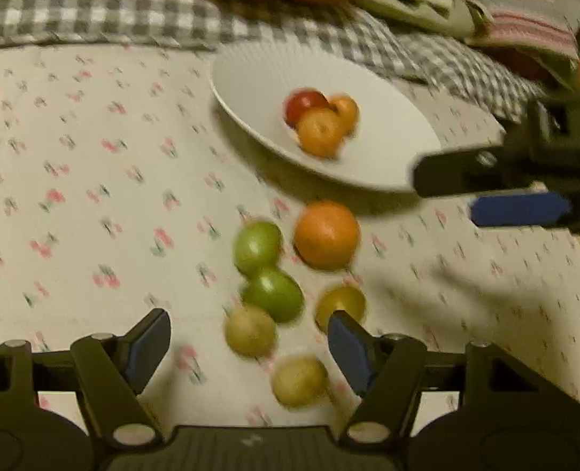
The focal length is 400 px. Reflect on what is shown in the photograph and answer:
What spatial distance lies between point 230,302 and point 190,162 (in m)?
0.107

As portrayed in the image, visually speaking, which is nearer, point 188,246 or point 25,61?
point 188,246

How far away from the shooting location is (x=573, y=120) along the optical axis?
0.095 m

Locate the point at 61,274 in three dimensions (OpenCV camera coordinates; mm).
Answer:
(-121, 22, 186)

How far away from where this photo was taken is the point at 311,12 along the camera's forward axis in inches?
17.52

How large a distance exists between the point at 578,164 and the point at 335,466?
11.0cm

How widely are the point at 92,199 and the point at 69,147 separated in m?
0.054

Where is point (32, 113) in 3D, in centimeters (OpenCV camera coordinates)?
(-19.7, -9.5, 25.1)

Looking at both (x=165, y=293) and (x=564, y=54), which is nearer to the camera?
(x=165, y=293)

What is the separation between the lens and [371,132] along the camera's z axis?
0.362 metres

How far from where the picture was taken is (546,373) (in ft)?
0.835

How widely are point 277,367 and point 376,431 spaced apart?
0.138 m

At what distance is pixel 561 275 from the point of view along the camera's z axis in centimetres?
34.7

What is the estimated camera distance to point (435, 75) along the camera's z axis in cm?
54.7

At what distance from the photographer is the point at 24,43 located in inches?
11.51

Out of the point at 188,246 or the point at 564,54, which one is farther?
the point at 564,54

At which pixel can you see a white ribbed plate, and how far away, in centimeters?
[250, 78], 33.2 centimeters

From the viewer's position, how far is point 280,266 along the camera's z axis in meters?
0.240
